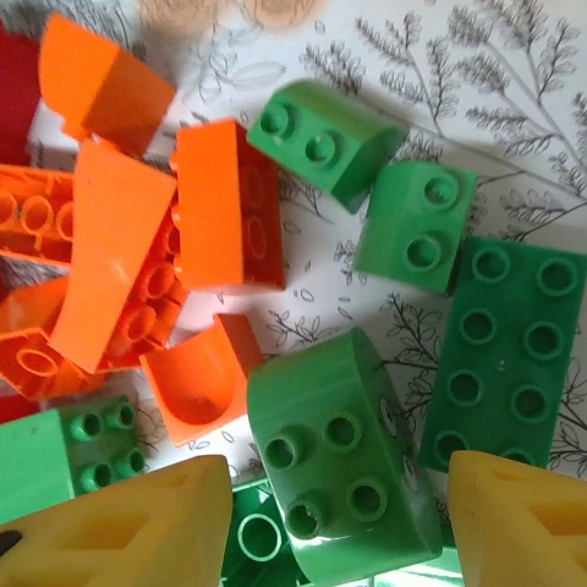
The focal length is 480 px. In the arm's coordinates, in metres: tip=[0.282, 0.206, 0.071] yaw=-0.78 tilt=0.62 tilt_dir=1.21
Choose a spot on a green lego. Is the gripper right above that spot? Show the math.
Green lego: pixel (334, 141)
Going straight down, the gripper lands at: (361, 454)
Error right in the picture ≈ -0.007 m
Error up in the picture ≈ 0.079 m
Picture right, in the arm's axes = (cos(yaw), sin(yaw)) = (cos(-0.78), sin(-0.78)) = (0.711, -0.703)
Picture up, in the arm's axes = (-sin(yaw), cos(yaw)) = (0.703, 0.711)
Move = error right · picture right + error up · picture up = -0.007 · (0.711, -0.703) + 0.079 · (0.703, 0.711) = (0.051, 0.061) m
Goal = tip + move = (0.282, 0.206) + (0.051, 0.061) = (0.333, 0.267) m
Distance to move = √(0.051² + 0.061²) = 0.080 m
Lined up (within 0.02 m)? 0.080 ≥ 0.02, so no
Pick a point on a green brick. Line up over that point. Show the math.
Green brick: pixel (519, 292)
Going straight down, the gripper lands at: (361, 454)
Error right in the picture ≈ 0.038 m
Error up in the picture ≈ 0.038 m
Picture right, in the arm's axes = (cos(yaw), sin(yaw)) = (cos(-0.78), sin(-0.78)) = (0.711, -0.703)
Picture up, in the arm's axes = (-sin(yaw), cos(yaw)) = (0.703, 0.711)
Move = error right · picture right + error up · picture up = 0.038 · (0.711, -0.703) + 0.038 · (0.703, 0.711) = (0.054, 0.000) m
Goal = tip + move = (0.282, 0.206) + (0.054, 0.000) = (0.336, 0.206) m
Distance to move = √(0.054² + 0.000²) = 0.054 m
Already lined up (within 0.02 m)? 0.054 ≥ 0.02, so no
